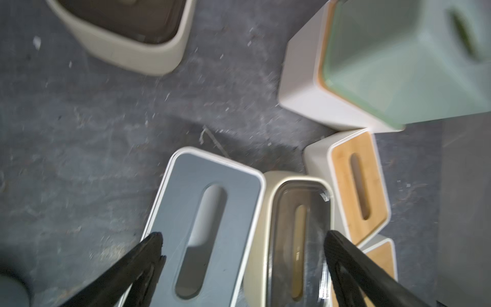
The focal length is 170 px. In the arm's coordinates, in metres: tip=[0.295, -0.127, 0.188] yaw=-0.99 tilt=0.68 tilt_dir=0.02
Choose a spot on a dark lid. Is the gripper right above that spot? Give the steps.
Dark lid: pixel (145, 20)
Going straight down, the gripper lands at: (205, 202)
Gap right in the picture ~ -0.067 m
Gap up in the picture ~ 0.178 m
Picture right, in the arm's axes = (cos(yaw), sin(yaw)) = (cos(-0.99), sin(-0.99)) = (0.549, -0.836)
Picture up, in the arm's axes = (-sin(yaw), cos(yaw)) = (0.836, 0.549)
Move = gap right * picture right + gap up * picture up = -0.067 * (0.549, -0.836) + 0.178 * (0.836, 0.549) = (0.112, 0.154) m
Target = tip + move = (0.295, -0.127) + (0.112, 0.154) = (0.407, 0.027) m
Length of the move = sqrt(0.112**2 + 0.154**2) = 0.190 m
Lined up (within 0.02 m)? 0.190 >= 0.02, so no
